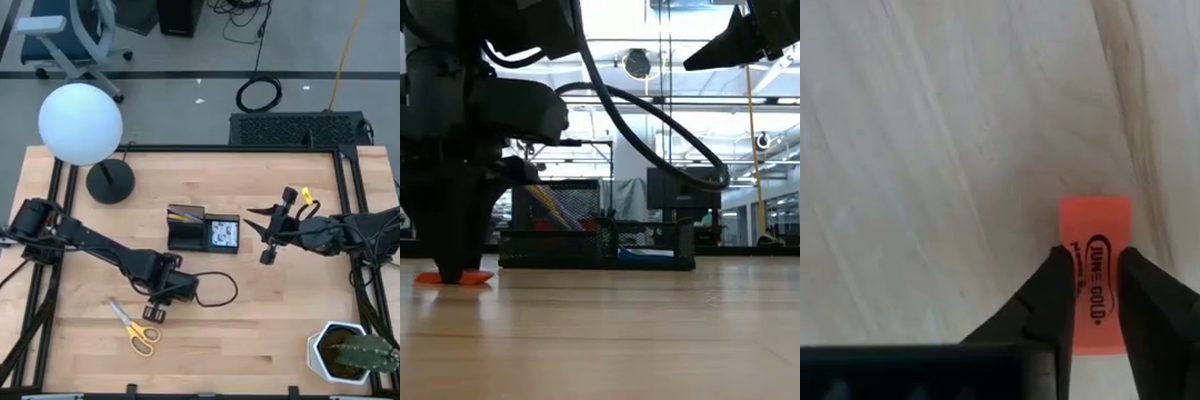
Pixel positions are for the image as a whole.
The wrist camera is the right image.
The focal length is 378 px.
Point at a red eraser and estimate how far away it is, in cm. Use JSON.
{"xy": [1094, 239], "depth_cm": 10.1}
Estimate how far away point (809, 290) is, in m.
0.11
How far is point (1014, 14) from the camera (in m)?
0.09
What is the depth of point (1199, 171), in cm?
10.1
